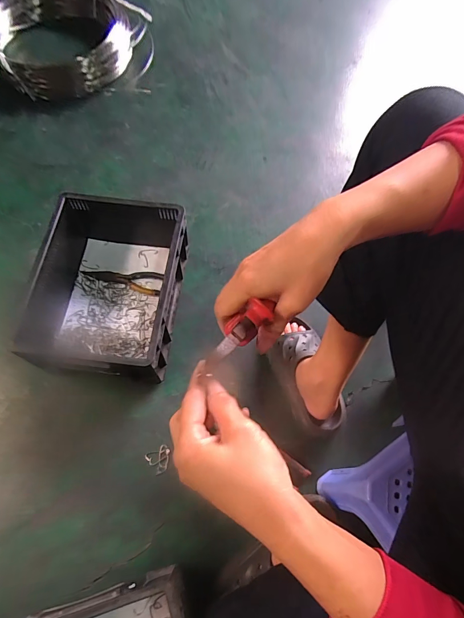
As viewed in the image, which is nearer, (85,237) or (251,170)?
(85,237)

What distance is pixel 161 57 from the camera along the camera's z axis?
109.3 centimetres

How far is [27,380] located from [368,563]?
2.207ft

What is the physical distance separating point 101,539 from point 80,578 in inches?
2.46

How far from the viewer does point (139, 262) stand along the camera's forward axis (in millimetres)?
768

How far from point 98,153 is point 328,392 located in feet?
2.71

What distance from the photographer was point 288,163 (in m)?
0.94

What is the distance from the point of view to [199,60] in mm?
1100

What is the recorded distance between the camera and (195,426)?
219mm

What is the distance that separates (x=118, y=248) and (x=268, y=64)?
752mm

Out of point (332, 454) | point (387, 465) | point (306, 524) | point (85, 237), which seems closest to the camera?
point (306, 524)

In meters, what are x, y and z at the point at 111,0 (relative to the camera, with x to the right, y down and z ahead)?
(-0.329, -0.807, 1.126)

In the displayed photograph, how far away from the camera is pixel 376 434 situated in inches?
22.77

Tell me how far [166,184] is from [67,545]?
80.0 cm

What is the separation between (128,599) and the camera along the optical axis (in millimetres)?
352

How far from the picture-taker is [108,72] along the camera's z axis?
1.06 meters

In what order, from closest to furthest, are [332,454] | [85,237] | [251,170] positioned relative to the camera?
[332,454] < [85,237] < [251,170]

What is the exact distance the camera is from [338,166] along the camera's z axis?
927 millimetres

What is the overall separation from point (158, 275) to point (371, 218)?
0.54 metres

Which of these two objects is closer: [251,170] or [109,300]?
[109,300]

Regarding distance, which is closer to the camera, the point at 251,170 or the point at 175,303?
the point at 175,303

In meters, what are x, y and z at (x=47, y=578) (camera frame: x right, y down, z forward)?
(-0.293, 0.430, 0.447)

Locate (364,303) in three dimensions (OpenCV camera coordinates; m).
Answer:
(0.267, 0.003, 0.682)
